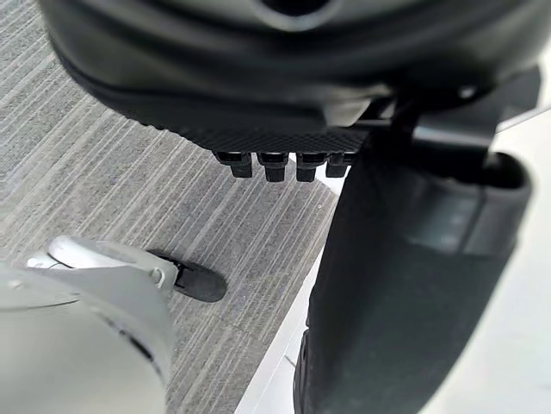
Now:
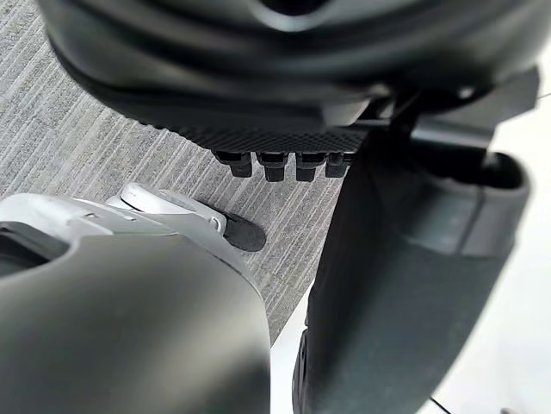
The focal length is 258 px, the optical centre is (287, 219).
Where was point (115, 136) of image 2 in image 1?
[67, 187]
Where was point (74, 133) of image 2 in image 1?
[23, 184]
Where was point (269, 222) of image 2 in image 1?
[229, 270]
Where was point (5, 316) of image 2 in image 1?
out of view
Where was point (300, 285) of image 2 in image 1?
[265, 337]
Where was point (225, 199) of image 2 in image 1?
[183, 247]
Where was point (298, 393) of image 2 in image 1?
on the gripper
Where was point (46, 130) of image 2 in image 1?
out of view
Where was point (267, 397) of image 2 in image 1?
out of view
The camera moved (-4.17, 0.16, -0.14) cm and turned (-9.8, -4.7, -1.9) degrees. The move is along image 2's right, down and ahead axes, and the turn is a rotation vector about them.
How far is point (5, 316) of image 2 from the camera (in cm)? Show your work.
Same point in image 1: out of view, so can't triangulate
Depth: about 5.6 cm
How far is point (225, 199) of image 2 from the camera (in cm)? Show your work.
Same point in image 1: (183, 247)
Lens distortion: small
Without the rotation = (183, 247) rotated by (9.8, 4.7, 1.9) degrees = (207, 200)
Disparity in x = 207 - 225 = -18 px
Pixels from centre = 207 - 287 = -80 px
Depth = (focal length * move right - pixels from centre * move ahead) / disparity = (258 * (-4.17) - (-80) * (-0.14)) / (-18) = (-1075.86 - 11.2) / (-18) = -1087.06 / (-18) = 60.4 cm
